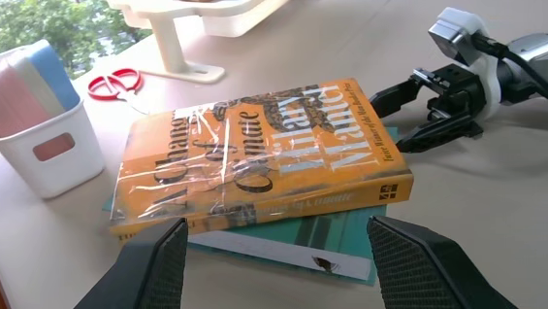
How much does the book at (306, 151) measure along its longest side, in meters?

0.226 meters

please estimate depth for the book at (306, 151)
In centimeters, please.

30.5 centimeters

